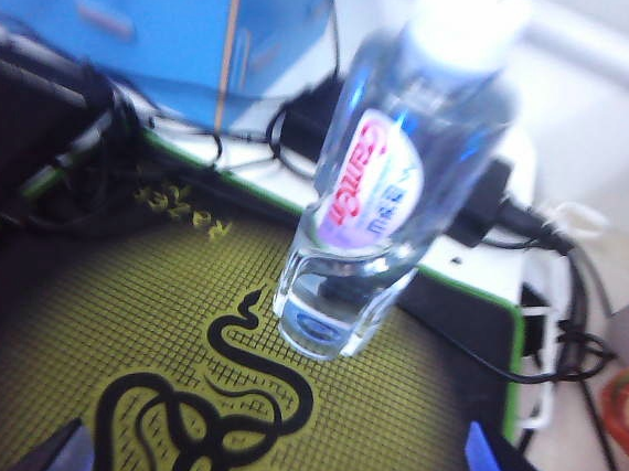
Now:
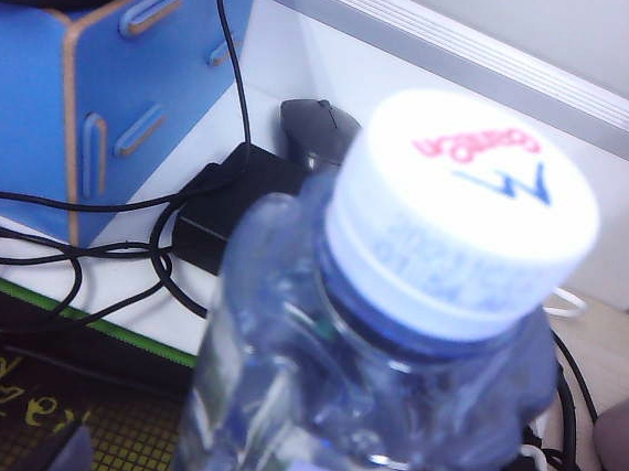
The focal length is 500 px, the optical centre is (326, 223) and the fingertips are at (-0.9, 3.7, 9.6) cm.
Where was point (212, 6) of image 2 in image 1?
out of view
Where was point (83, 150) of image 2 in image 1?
[234, 54]
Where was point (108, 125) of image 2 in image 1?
[251, 38]
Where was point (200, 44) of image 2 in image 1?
out of view
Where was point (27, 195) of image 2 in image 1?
[192, 84]
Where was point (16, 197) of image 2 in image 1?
[185, 87]
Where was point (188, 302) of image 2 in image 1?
[294, 170]
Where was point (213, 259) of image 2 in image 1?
[310, 147]
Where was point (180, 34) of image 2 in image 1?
out of view
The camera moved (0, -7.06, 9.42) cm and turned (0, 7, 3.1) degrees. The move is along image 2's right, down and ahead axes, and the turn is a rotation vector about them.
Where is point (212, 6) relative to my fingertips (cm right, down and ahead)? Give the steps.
Same point in image 1: out of view, so can't triangulate
Estimated depth ~ 28.0 cm
Right of the camera = (x - centre x) * depth / focal length = (212 - 326) * 28.0 / 500 = -6.4 cm
Down from the camera = (y - centre y) * depth / focal length = (6 - 223) * 28.0 / 500 = -12.2 cm
Offset = (right, down, depth) - fingertips = (-6.4, -12.2, 28.0) - (-0.9, 3.7, 9.6) = (-5.5, -15.9, 18.4) cm
Between the fingers? no
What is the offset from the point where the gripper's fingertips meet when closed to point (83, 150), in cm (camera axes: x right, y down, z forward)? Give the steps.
Same point in image 1: (234, 54)
Lens distortion: small
Corrected for the turn = (234, 54) rotated by (0, -7, -3.1) degrees = (160, 56)
Shift in y = 56 - 150 = -94 px
Pixels from centre = 56 - 223 = -167 px
Depth = (focal length * move down - pixels from centre * move ahead) / shift = (500 * (-7.06) - (-167) * 9.42) / (-94) = (-3530 - (-1573.14)) / (-94) = -1956.86 / (-94) = 20.8 cm
Right of the camera = (x - centre x) * depth / focal length = (83 - 326) * 20.8 / 500 = -10.1 cm
Down from the camera = (y - centre y) * depth / focal length = (150 - 223) * 20.8 / 500 = -3.0 cm
Offset = (right, down, depth) - fingertips = (-10.1, -3.0, 20.8) - (-0.9, 3.7, 9.6) = (-9.2, -6.7, 11.2) cm
Between the fingers? no
